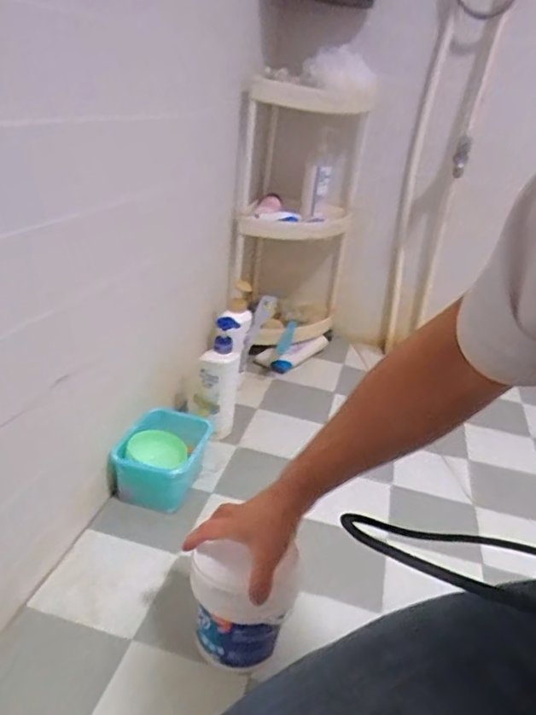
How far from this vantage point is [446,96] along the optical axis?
1.317 metres

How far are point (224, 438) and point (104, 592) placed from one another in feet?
1.395

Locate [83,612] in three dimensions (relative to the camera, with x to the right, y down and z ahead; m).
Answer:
(-0.239, 0.329, 0.725)

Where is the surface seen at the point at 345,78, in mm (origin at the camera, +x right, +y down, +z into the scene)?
(171, -620, 1245)

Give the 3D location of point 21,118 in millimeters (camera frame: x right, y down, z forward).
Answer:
(-234, -228, 533)

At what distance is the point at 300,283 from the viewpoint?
62.47 inches

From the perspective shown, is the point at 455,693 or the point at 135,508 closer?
the point at 455,693

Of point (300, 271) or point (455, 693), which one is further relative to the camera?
point (300, 271)

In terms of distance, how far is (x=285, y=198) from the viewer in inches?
58.15

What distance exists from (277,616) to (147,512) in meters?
0.349

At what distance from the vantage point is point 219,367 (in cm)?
105.9

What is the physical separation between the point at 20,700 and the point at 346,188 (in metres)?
1.239

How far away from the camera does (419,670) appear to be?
1.137 feet

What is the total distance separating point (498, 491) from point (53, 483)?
0.842 metres

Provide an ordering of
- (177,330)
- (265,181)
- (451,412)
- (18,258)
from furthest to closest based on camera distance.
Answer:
1. (265,181)
2. (177,330)
3. (18,258)
4. (451,412)

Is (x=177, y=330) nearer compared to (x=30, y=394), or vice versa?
(x=30, y=394)

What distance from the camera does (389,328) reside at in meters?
1.564

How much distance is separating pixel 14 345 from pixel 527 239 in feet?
1.639

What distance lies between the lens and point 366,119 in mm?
1368

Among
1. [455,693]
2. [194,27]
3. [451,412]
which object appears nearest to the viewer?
[455,693]

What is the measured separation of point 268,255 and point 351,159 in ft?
1.064

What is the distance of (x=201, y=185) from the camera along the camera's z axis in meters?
1.056

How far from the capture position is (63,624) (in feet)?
2.314
